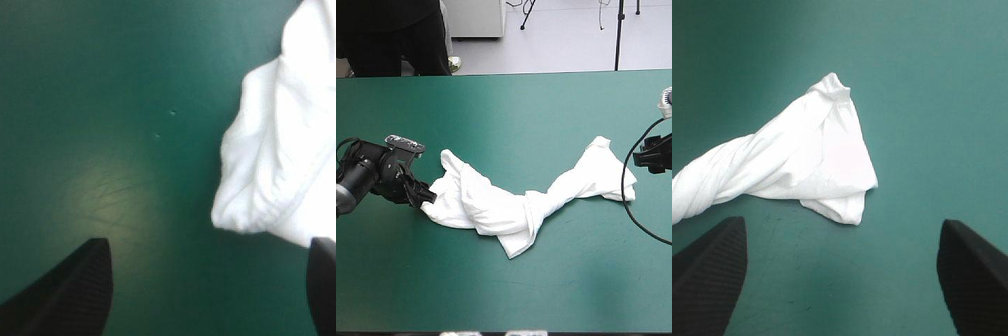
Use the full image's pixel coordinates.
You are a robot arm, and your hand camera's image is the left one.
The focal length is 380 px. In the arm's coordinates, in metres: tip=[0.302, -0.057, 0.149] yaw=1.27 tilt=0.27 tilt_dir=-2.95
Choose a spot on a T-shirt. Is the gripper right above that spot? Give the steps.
T-shirt: pixel (333, 146)
Spot straight below the gripper: (226, 217)
Error right in the picture ≈ 0.048 m
Error up in the picture ≈ 0.031 m
Picture right, in the arm's axes = (cos(yaw), sin(yaw)) = (cos(1.27), sin(1.27)) = (0.296, 0.955)
Picture up, in the arm's axes = (-sin(yaw), cos(yaw)) = (-0.955, 0.296)
Move = error right × picture right + error up × picture up = 0.048 × (0.296, 0.955) + 0.031 × (-0.955, 0.296) = (-0.015, 0.055) m
Goal = tip + move = (0.302, -0.057) + (-0.015, 0.055) = (0.287, -0.002) m
Distance to move = √((-0.015)² + 0.055²) = 0.057 m
Lined up (within 0.02 m)? 0.057 ≥ 0.02, so no
